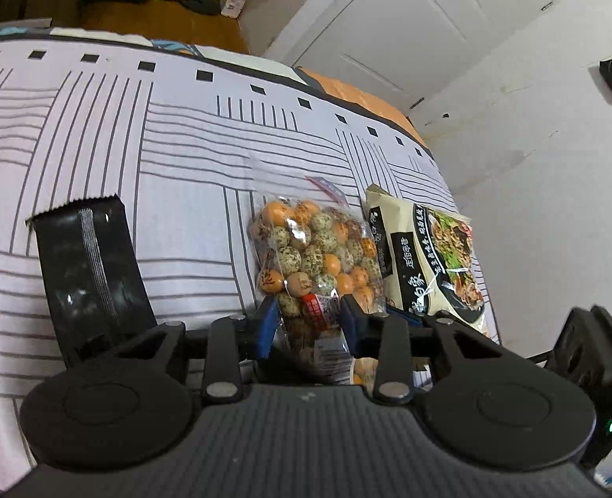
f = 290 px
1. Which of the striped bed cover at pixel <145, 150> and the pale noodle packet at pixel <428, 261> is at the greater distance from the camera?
My answer is the pale noodle packet.
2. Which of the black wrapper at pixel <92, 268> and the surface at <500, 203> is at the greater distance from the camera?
My answer is the surface at <500, 203>.
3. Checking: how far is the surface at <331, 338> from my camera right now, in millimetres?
Its depth is about 146 millimetres.
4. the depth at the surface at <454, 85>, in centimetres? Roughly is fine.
Looks like 132 centimetres.
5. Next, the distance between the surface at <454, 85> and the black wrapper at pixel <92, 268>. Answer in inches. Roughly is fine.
Around 70 inches.
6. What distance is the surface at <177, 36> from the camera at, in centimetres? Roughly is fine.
Looks like 85 centimetres.
